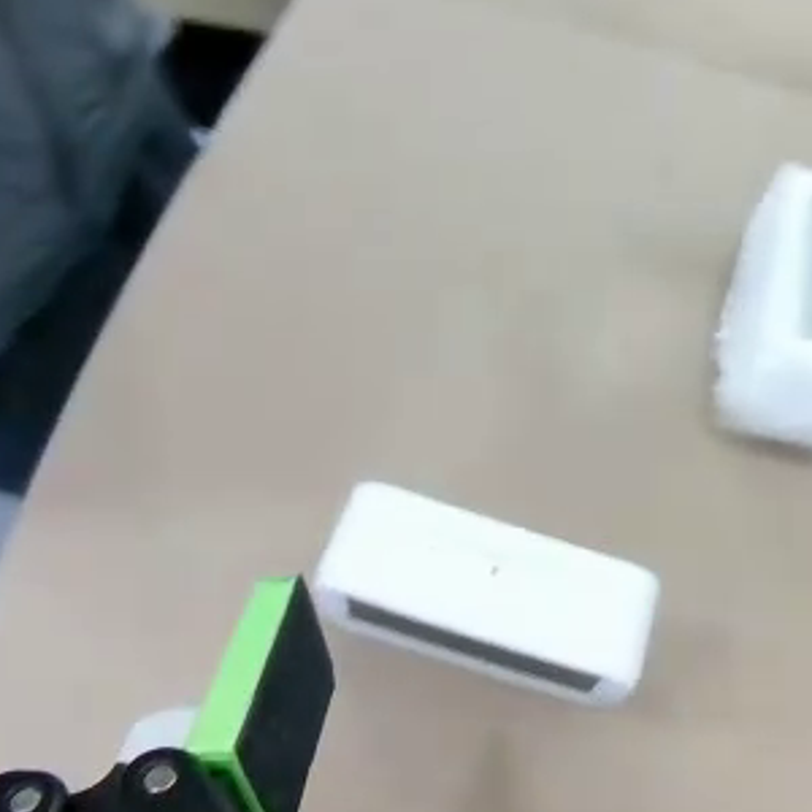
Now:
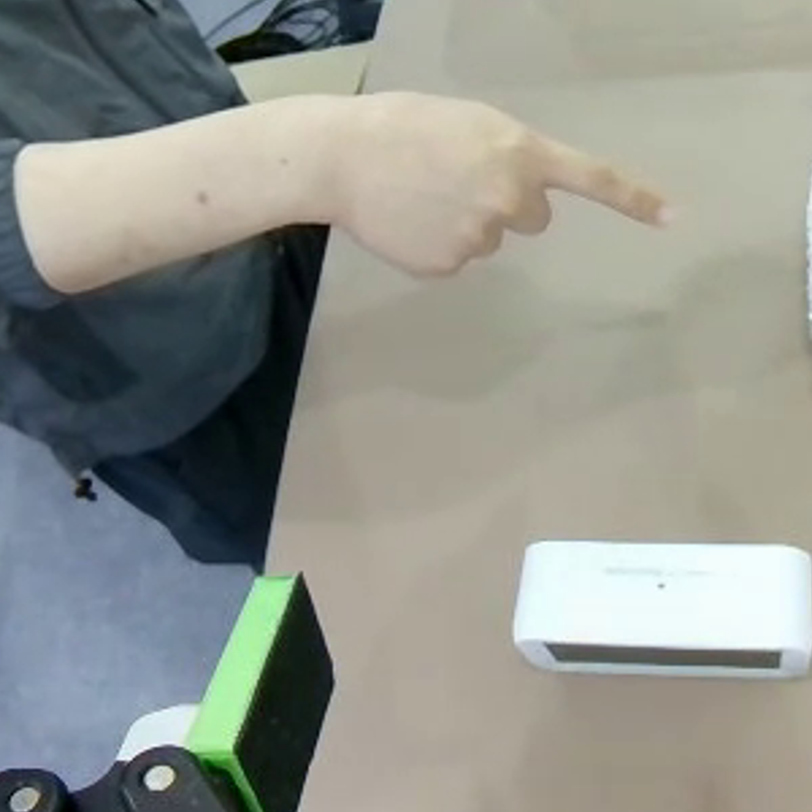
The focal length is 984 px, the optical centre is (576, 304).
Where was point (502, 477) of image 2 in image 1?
[347, 399]
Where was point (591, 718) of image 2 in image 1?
[371, 686]
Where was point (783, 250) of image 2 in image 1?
[707, 260]
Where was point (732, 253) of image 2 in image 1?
[654, 245]
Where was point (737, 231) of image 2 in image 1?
[666, 225]
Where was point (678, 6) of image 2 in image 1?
out of view
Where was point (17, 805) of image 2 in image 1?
on the gripper
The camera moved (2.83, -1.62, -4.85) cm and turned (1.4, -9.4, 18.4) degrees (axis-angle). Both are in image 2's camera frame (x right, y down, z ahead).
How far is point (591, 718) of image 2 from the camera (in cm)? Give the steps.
In image 1: (371, 686)
Lens distortion: too large to triangulate
Estimated depth ≈ 46.4 cm
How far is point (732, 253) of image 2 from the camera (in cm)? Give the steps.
In image 1: (654, 245)
Lens distortion: small
Corrected for the turn = (654, 245) rotated by (-1.4, 9.4, -18.4) degrees = (797, 219)
Parallax in x = 797 - 732 = 65 px
Pixels from centre = 797 - 576 = 221 px
Depth = (focal length * move right - pixels from centre * move ahead) / parallax = (984 * 2.83 - 221 * (-4.85)) / 65 = (2784.72 - (-1071.85)) / 65 = 3856.57 / 65 = 59.3 cm
